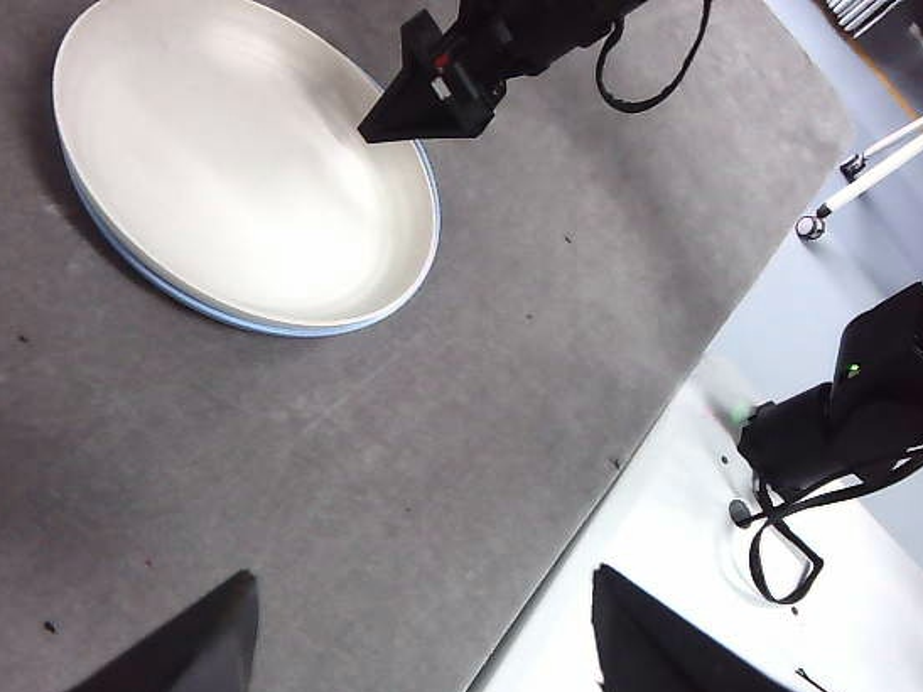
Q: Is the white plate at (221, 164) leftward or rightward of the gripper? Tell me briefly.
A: Compared with the jaws, the white plate at (221, 164) is off to the left.
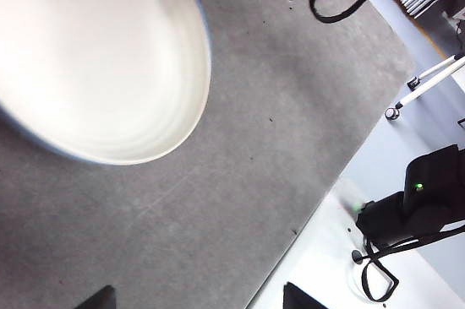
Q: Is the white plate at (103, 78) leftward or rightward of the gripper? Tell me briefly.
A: Compared with the jaws, the white plate at (103, 78) is off to the left.
